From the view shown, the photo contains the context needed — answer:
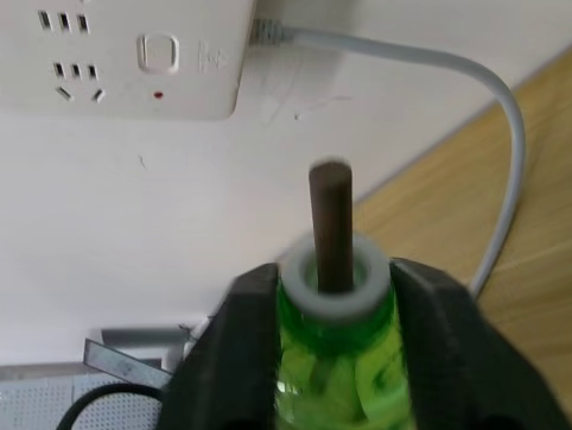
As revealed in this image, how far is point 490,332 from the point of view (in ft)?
0.233

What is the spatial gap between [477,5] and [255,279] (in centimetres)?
19.3

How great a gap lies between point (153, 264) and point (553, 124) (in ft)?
1.348

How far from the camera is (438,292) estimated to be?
0.080 metres

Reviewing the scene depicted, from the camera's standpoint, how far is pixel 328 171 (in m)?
0.078

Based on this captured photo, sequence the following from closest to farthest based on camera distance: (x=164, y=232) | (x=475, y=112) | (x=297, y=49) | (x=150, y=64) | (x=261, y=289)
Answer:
(x=261, y=289), (x=150, y=64), (x=297, y=49), (x=475, y=112), (x=164, y=232)

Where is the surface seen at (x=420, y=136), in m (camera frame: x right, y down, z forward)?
(0.095, -0.055, 0.327)

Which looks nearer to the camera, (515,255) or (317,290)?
(317,290)

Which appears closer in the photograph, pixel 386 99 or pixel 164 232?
pixel 386 99

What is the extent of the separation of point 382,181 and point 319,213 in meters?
0.319

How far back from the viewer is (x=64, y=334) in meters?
0.846

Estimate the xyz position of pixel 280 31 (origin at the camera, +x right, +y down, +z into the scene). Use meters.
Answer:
(-0.002, -0.078, 0.200)

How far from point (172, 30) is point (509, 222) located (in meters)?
0.221

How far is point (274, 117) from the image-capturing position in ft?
0.951

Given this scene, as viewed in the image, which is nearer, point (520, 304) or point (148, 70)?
point (148, 70)

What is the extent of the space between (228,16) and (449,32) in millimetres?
127

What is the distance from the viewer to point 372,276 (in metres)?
0.090

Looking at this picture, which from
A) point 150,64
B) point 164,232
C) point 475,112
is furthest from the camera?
point 164,232

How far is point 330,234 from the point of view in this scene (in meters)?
0.084

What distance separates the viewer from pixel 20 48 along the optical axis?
0.159m

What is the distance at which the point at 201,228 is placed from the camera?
441mm

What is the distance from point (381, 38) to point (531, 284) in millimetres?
160

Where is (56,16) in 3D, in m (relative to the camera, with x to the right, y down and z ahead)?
(-0.073, -0.063, 0.149)
